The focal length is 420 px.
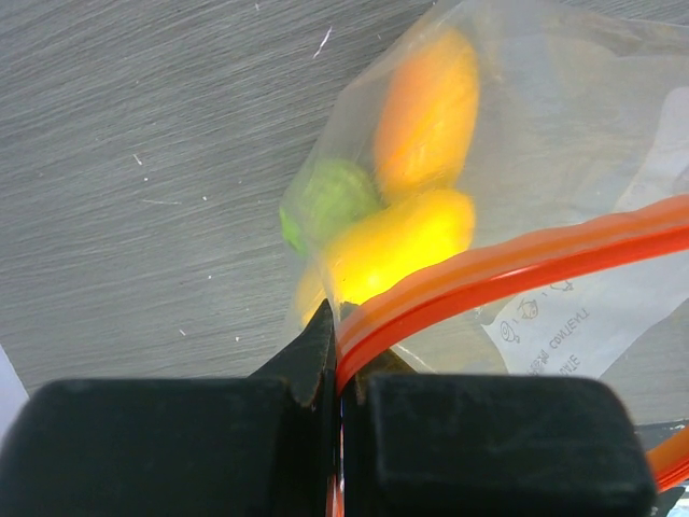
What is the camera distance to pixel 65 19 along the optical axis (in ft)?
1.102

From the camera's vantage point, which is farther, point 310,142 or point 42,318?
point 42,318

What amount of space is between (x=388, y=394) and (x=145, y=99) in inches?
15.00

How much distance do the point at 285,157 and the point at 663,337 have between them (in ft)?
1.117

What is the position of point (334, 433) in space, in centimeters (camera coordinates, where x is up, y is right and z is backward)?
(-3.6, -0.2, -8.8)

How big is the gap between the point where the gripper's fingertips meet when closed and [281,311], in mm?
247

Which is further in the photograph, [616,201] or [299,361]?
[616,201]

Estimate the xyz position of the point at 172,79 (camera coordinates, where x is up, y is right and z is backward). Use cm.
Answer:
(14.6, -13.8, -33.7)

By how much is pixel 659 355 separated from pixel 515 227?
16.5cm

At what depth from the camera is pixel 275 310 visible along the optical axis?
38.9cm

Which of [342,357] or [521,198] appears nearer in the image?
[342,357]

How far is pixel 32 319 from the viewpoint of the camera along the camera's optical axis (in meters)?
0.438

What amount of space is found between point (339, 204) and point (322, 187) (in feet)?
0.076

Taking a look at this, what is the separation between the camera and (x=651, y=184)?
1.006 feet

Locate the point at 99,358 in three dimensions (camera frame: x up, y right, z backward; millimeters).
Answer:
(-103, -258, -441)

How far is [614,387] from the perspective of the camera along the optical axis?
36.1 cm

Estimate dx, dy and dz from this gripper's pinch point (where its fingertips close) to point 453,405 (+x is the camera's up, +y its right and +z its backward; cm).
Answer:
(0.5, 1.1, 11.6)

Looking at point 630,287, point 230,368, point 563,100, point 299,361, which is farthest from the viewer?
point 230,368

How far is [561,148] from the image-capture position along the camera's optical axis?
1.016 feet

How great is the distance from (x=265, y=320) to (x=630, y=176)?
31.9 cm

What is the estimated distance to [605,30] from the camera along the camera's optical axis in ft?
0.926

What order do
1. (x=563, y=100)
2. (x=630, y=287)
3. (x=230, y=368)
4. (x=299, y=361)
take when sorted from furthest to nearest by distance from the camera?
(x=230, y=368)
(x=630, y=287)
(x=563, y=100)
(x=299, y=361)

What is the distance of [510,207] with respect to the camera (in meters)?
0.326

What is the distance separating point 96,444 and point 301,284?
343 mm

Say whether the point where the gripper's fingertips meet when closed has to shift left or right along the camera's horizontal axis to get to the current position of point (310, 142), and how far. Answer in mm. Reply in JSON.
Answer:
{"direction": "left", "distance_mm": 25}

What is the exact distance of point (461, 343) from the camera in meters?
0.370

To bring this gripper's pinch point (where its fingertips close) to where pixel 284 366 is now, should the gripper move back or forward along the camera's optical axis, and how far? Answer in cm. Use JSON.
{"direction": "back", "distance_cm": 6.1}
